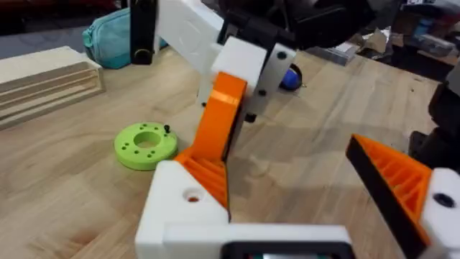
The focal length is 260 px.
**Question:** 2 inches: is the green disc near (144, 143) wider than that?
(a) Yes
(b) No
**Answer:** (a) Yes

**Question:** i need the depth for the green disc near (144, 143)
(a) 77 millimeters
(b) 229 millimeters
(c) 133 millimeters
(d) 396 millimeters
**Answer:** (d) 396 millimeters

